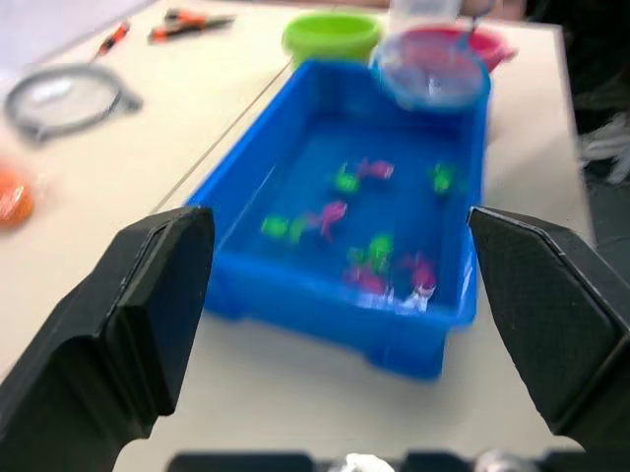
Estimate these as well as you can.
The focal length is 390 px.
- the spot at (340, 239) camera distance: 0.314 m
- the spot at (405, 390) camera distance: 0.249 m
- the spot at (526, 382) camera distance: 0.076 m
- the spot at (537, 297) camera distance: 0.072 m
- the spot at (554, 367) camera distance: 0.068 m
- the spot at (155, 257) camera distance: 0.065 m
